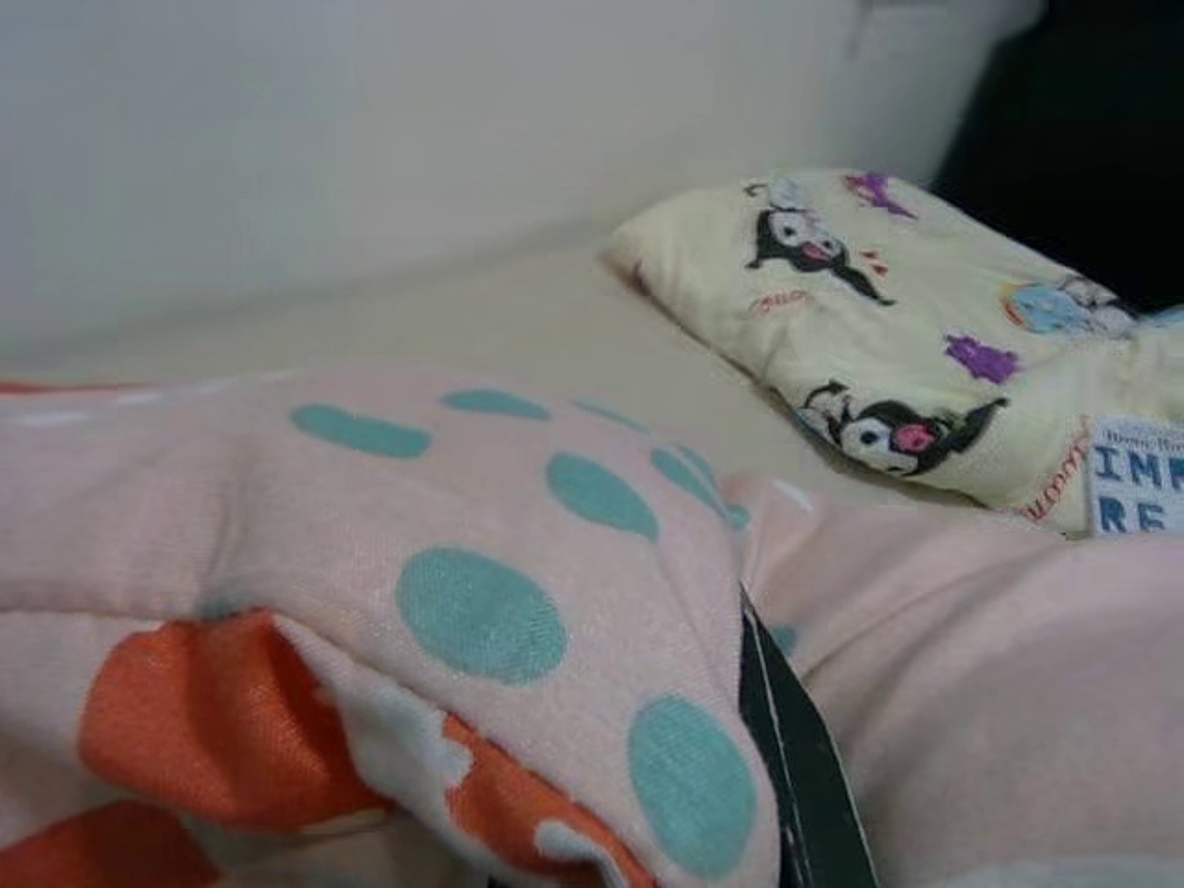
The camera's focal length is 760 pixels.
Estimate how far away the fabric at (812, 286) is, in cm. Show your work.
Actual size ≈ 56.6 cm
Edge pixels: (656, 207), (1087, 426)
Apparent size = √((1087 - 656)² + (426 - 207)²) = 483 px
Distance = focal length × actual size / apparent size = 760 × 56.6 / 483 = 89.1 cm
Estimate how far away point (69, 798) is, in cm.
7.2
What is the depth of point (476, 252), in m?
0.965
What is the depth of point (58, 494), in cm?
7.1
